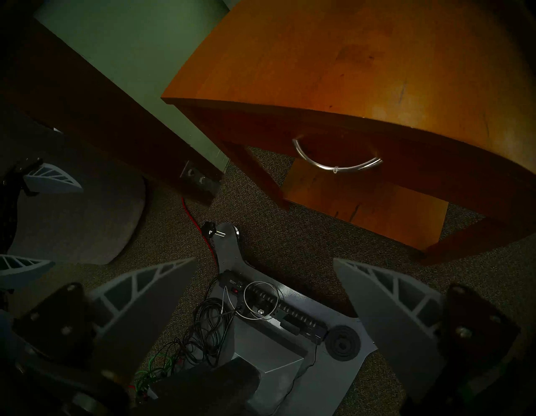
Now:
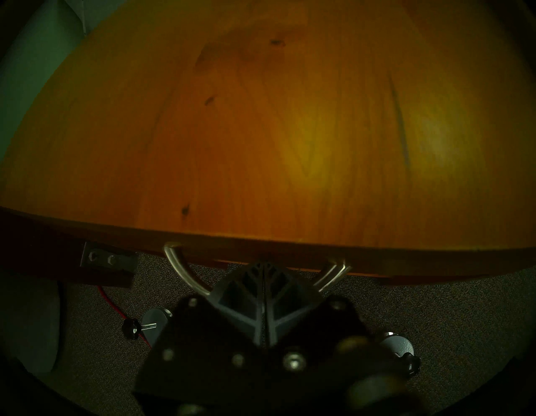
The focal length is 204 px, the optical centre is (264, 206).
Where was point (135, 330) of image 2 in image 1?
[210, 232]
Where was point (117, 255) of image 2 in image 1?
[207, 178]
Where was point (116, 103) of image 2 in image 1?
[296, 66]
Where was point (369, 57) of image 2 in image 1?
[403, 70]
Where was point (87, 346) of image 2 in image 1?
[156, 245]
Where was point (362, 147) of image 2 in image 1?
[387, 98]
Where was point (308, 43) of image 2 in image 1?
[383, 60]
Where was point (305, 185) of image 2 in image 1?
[368, 105]
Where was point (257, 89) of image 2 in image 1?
[359, 75]
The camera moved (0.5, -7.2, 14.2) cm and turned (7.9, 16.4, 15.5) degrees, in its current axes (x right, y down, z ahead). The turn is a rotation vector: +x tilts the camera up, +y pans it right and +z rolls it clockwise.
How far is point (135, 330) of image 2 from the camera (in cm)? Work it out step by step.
Same point in image 1: (210, 232)
Lens distortion: too large to triangulate
Depth by eye ≈ 46.4 cm
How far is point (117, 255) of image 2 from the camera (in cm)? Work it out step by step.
Same point in image 1: (207, 178)
Lens distortion: too large to triangulate
Depth by eye ≈ 65.7 cm
